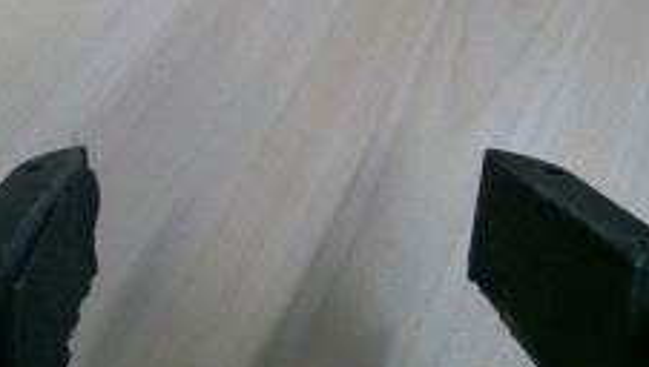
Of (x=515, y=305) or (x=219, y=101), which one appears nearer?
(x=515, y=305)

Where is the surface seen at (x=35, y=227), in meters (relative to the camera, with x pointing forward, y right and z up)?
(0.069, -0.034, -0.005)

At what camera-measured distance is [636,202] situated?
0.154m

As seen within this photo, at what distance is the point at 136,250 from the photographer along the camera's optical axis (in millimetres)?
123

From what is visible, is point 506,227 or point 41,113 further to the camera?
point 41,113

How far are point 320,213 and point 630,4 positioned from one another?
0.344 feet

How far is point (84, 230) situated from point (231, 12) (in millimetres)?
77

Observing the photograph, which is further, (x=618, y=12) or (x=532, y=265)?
(x=618, y=12)

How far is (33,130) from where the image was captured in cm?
12.6

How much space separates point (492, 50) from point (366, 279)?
68 millimetres

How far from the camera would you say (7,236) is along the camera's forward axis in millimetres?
65

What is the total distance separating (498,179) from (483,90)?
0.066 metres

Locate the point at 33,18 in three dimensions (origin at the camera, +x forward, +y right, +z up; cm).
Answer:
(13.4, -6.7, 3.8)

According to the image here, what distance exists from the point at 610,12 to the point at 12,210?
15.8cm

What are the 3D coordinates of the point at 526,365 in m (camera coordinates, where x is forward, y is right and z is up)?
(0.135, 0.040, -0.036)

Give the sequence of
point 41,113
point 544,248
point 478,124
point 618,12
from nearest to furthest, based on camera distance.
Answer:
point 544,248
point 41,113
point 478,124
point 618,12

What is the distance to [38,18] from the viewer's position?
5.28 inches

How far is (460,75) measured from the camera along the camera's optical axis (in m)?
0.155

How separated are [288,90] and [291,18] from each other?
0.065ft

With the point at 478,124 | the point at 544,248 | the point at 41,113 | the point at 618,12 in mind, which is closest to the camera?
the point at 544,248

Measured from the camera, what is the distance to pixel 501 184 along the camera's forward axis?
0.307 ft

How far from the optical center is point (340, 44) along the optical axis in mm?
150

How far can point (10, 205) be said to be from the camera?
7.2 cm
